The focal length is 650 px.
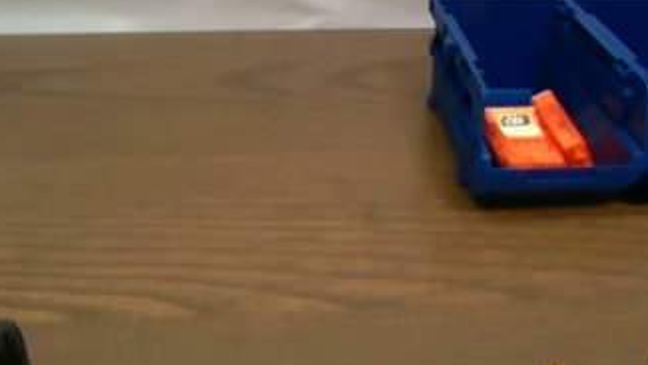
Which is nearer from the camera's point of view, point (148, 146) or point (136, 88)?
point (148, 146)

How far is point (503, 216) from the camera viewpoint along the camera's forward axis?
38.9cm

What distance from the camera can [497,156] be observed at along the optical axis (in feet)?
1.275

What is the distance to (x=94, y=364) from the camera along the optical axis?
0.303 m

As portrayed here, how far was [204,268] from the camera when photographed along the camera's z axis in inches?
13.91

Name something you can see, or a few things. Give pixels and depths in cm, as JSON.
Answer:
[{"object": "orange pack", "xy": [535, 132], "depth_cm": 39.8}]

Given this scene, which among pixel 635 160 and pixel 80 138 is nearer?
pixel 635 160

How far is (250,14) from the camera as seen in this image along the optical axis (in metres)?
0.603

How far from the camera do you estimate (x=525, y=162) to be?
381 millimetres

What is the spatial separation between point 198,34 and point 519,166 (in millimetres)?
350

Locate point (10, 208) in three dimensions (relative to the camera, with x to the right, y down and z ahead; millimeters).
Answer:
(-190, 15, 395)

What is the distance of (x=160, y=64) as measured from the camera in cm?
55.3

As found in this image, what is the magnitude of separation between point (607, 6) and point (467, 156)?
0.188 meters

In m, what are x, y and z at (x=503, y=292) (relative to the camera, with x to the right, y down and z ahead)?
(0.093, 0.056, 0.340)

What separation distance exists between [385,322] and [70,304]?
0.159 metres

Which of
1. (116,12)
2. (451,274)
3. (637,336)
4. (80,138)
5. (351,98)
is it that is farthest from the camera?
(116,12)

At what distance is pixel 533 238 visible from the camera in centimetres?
37.3

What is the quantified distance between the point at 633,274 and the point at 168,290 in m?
0.246
